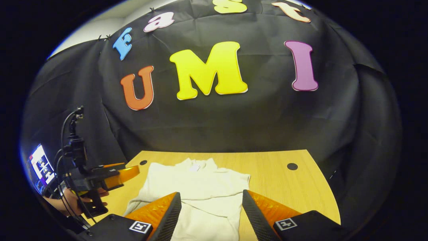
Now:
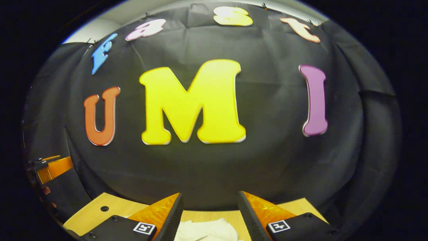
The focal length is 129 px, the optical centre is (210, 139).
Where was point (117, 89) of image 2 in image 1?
[151, 67]
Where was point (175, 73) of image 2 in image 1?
[195, 53]
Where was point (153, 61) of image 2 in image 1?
[176, 46]
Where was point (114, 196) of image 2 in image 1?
[152, 151]
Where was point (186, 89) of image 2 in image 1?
[204, 62]
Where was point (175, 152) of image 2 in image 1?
[200, 102]
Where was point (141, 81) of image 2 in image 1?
[171, 60]
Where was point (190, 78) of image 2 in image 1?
[206, 55]
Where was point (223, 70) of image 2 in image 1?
[229, 49]
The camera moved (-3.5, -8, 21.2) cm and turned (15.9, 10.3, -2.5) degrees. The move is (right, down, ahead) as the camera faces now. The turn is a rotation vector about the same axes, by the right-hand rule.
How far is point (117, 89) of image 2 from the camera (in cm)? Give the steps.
Same point in image 1: (151, 67)
Lens distortion: too large to triangulate
Depth by eye ≈ 40.4 cm
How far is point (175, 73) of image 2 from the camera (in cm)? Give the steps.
Same point in image 1: (195, 53)
Lens distortion: too large to triangulate
Depth by eye ≈ 39.1 cm
